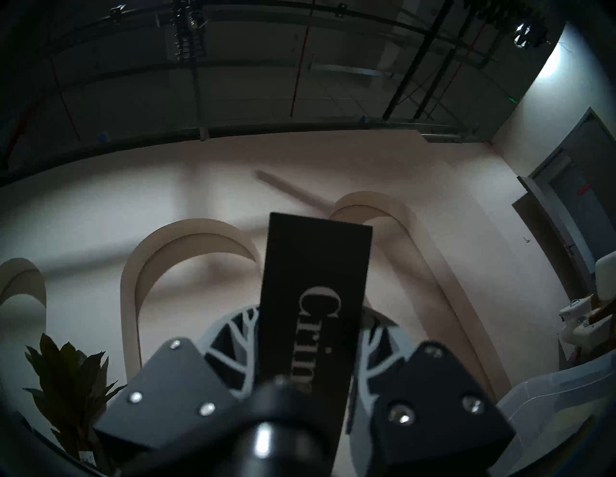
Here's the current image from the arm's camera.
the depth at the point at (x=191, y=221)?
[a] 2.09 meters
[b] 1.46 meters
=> [b] 1.46 meters
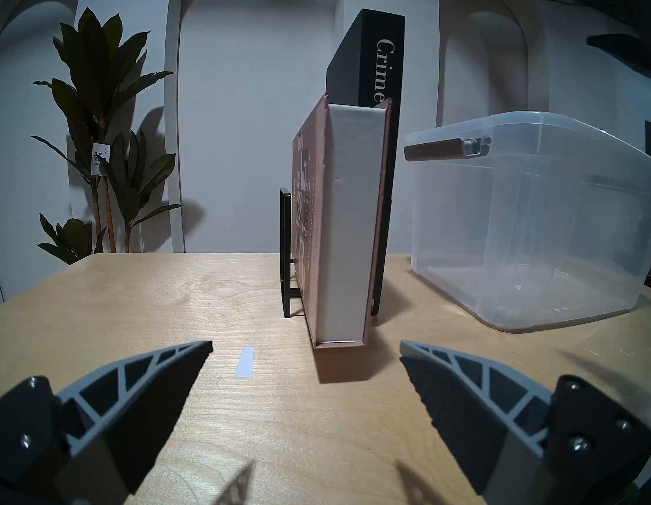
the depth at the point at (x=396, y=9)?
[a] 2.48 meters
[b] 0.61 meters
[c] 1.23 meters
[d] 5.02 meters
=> [c] 1.23 meters
